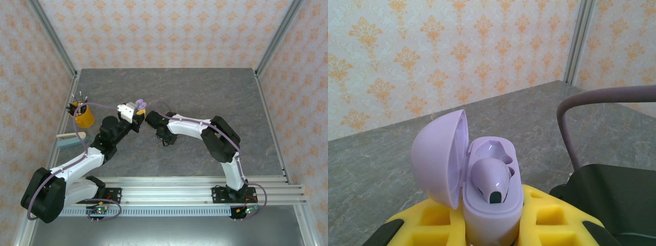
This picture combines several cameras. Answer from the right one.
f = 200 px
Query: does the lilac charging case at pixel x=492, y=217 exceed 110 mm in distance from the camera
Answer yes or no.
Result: no
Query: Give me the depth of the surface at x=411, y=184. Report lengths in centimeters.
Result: 36.5 cm
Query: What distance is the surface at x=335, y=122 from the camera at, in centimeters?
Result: 45.6 cm
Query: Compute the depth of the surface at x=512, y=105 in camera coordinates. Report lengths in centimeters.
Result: 63.6 cm
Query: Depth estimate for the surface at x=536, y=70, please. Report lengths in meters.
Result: 0.748 m
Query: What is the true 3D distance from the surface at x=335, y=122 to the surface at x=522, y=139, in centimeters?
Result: 43.2 cm
